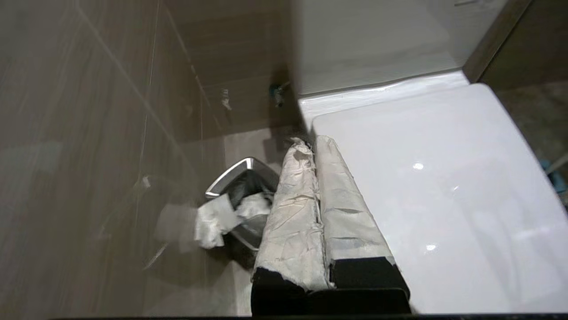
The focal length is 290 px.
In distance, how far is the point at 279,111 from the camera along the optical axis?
1.124 metres

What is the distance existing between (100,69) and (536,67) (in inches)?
54.41

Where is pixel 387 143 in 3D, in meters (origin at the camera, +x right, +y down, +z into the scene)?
(0.201, -0.040, 0.562)

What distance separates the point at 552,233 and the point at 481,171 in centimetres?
13.8

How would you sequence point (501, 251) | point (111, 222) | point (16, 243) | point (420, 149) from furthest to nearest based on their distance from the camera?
point (420, 149)
point (501, 251)
point (111, 222)
point (16, 243)

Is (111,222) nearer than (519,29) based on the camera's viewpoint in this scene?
Yes

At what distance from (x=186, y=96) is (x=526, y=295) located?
0.806m

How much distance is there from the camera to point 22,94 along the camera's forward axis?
0.776 ft

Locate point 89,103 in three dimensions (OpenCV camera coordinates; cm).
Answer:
(-22.8, -7.0, 32.9)

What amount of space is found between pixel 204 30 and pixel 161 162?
17.54 inches

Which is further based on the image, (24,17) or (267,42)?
(267,42)

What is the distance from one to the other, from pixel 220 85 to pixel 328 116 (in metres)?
0.494

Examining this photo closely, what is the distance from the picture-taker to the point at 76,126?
0.299 m

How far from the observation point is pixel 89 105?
0.328 meters

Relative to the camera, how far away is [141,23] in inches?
20.81

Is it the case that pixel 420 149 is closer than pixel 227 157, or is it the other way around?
pixel 420 149

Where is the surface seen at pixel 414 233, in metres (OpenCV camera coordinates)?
(0.215, 0.116, 0.476)

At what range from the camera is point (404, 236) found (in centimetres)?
47.4

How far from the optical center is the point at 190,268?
1.842 feet

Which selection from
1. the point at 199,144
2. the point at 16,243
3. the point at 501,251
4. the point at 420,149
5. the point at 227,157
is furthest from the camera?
the point at 227,157

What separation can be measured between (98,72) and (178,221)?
29.7 cm

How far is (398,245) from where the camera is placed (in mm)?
469

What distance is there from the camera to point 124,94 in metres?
0.418
